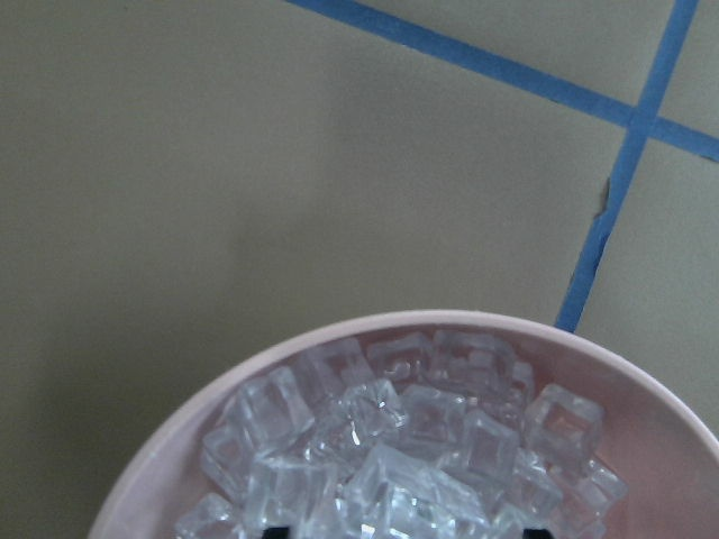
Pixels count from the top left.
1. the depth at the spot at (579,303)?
23.7 centimeters
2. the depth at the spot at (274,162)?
22.6 centimeters
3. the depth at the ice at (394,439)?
18.2 centimeters
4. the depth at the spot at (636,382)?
14.3 centimeters
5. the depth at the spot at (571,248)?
23.5 centimeters
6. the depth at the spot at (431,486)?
17.9 centimeters
